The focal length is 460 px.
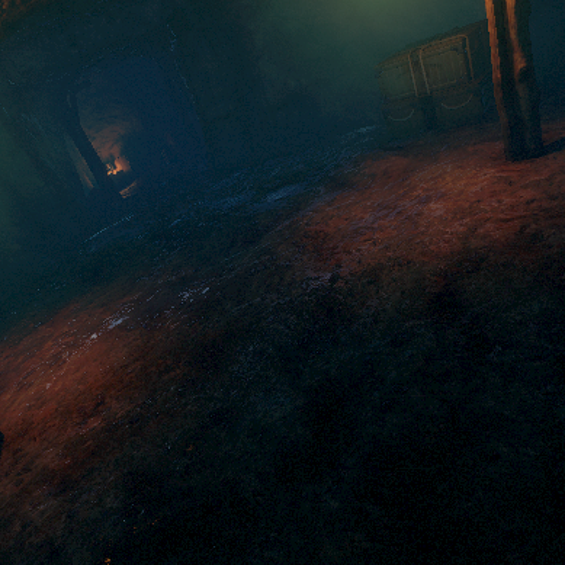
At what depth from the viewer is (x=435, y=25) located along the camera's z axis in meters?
13.6

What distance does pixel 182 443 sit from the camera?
4.48 meters

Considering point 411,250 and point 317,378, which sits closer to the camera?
point 317,378

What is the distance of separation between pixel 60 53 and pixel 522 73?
38.9 ft

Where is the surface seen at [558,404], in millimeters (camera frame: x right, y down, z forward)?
(2018, 898, 3297)

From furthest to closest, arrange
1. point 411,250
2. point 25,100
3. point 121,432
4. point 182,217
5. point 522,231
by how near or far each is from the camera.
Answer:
point 25,100, point 182,217, point 411,250, point 522,231, point 121,432

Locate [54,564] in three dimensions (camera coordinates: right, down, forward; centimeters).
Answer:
(-186, 231, 372)

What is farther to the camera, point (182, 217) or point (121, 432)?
point (182, 217)

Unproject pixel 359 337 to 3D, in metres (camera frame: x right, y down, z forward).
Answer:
(0.84, 0.61, 5.00)

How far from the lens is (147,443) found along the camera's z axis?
4740 mm

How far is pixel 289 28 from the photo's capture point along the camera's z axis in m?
14.3

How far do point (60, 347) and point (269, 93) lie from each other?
10.0m

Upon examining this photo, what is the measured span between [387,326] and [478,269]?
1342 millimetres

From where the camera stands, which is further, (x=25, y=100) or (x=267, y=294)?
(x=25, y=100)

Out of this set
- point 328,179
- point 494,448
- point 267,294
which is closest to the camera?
point 494,448

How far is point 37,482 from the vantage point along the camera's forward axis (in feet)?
16.1

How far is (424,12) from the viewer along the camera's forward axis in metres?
13.6

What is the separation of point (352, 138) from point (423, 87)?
299 cm

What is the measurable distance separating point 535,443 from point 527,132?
229 inches

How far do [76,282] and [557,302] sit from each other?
394 inches

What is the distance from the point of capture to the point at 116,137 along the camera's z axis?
2313cm

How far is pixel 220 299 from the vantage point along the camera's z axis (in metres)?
6.93

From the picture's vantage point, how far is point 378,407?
397 centimetres
